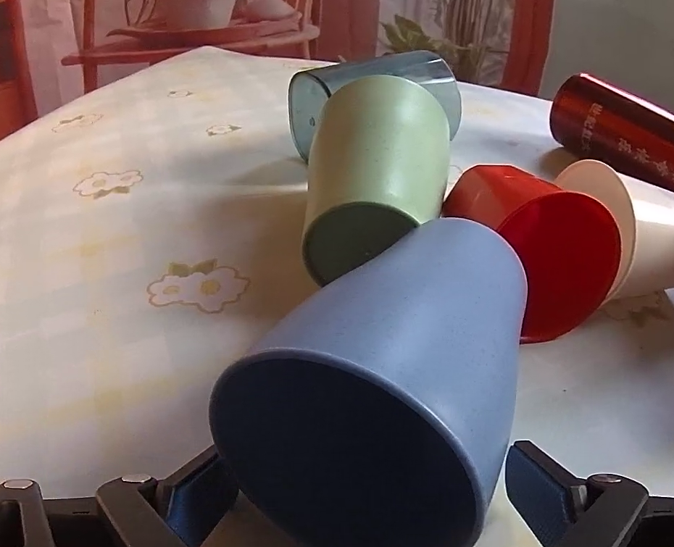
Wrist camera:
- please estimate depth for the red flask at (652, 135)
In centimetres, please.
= 31.2
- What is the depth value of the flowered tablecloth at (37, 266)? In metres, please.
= 0.253
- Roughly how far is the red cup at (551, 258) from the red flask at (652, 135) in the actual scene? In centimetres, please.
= 18.7
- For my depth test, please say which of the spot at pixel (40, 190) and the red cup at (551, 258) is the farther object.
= spot at pixel (40, 190)
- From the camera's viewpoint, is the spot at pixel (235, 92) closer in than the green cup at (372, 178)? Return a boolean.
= false
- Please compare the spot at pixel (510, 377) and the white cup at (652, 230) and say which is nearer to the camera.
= spot at pixel (510, 377)
